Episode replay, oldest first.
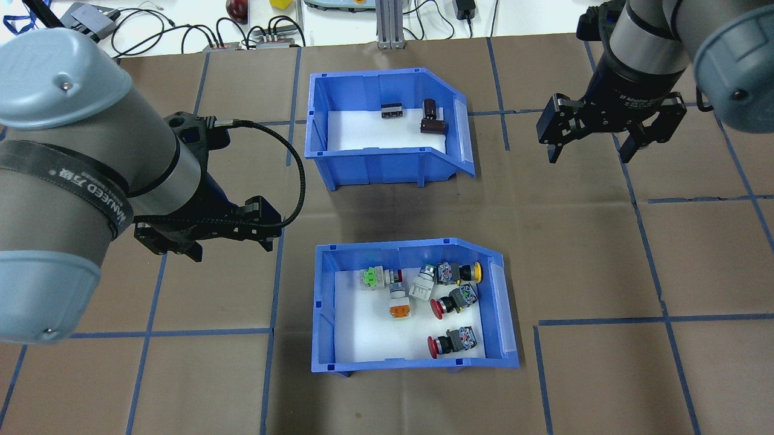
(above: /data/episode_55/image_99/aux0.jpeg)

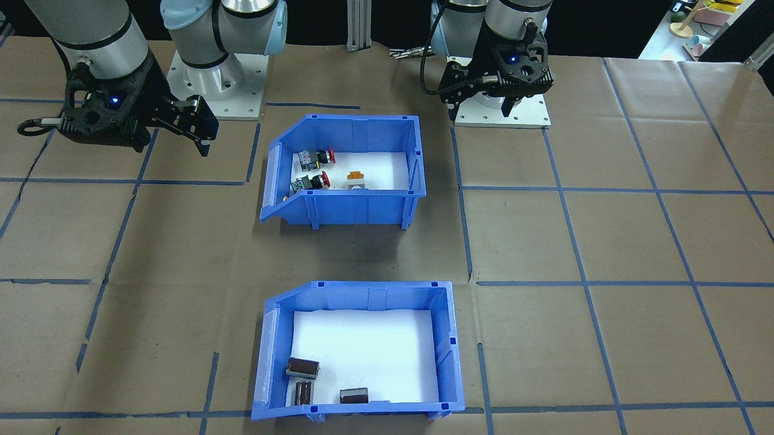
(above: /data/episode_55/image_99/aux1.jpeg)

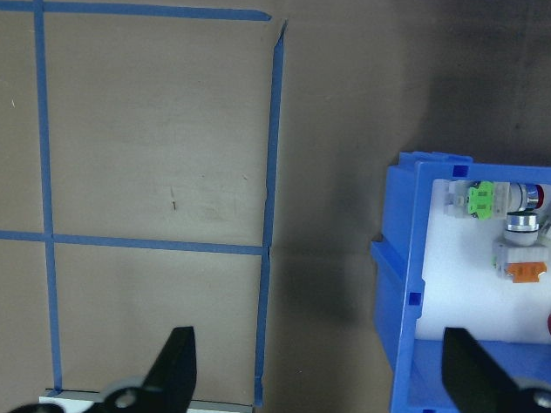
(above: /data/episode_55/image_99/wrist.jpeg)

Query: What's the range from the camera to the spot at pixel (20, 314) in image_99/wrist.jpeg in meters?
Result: 0.468 meters
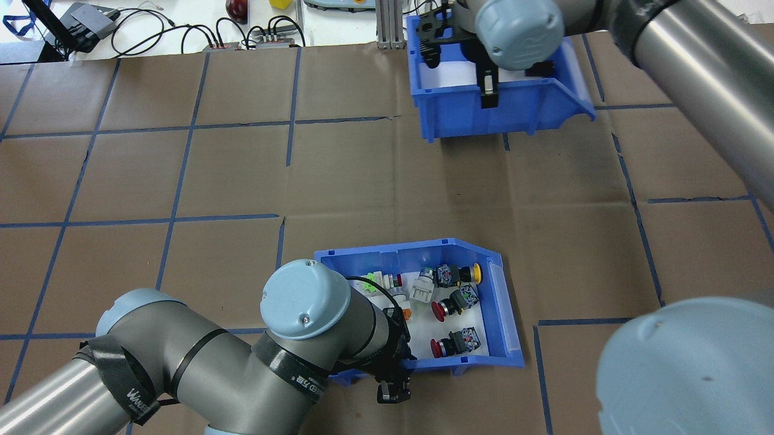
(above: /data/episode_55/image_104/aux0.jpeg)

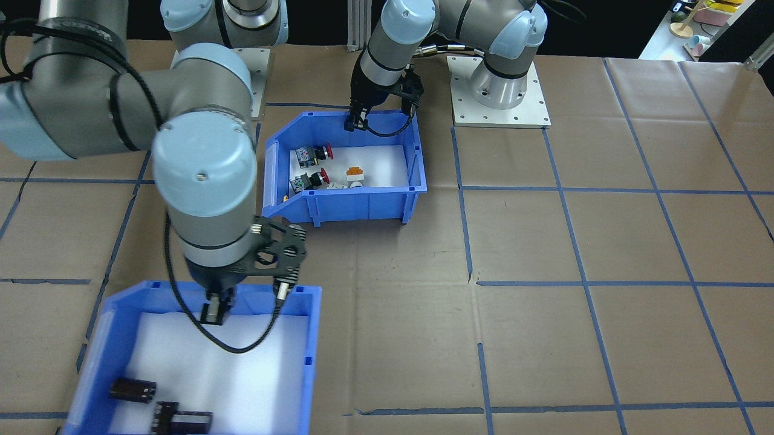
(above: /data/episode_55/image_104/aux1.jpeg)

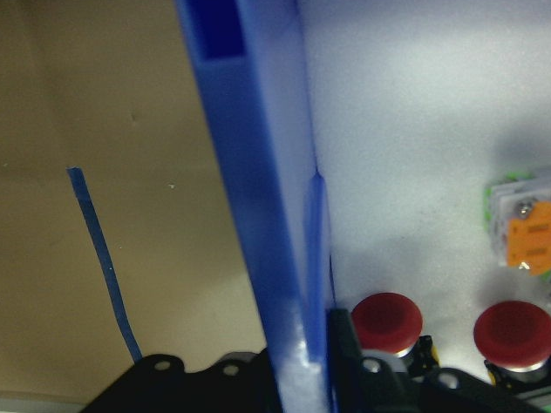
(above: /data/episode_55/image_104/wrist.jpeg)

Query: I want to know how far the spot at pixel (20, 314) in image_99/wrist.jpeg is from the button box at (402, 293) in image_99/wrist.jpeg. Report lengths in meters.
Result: 0.427 meters
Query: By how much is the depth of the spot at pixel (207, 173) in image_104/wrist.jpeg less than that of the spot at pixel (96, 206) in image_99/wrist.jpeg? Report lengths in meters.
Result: 0.200 meters
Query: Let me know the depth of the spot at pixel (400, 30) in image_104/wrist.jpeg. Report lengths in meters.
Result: 0.187 meters
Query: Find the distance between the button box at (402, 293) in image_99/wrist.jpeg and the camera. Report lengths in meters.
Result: 0.321 meters
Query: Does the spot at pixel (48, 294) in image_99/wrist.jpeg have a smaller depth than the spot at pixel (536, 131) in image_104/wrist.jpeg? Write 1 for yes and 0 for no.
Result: 0
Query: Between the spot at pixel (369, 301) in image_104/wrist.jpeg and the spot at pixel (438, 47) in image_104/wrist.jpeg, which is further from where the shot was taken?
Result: the spot at pixel (369, 301) in image_104/wrist.jpeg
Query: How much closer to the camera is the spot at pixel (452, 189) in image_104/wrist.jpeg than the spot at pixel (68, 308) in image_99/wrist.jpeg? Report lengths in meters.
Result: 0.246 meters
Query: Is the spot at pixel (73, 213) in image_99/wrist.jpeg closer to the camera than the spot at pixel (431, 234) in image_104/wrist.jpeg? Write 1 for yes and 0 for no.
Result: 0
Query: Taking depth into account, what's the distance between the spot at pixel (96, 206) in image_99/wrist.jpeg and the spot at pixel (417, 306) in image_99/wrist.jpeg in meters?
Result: 0.340 meters
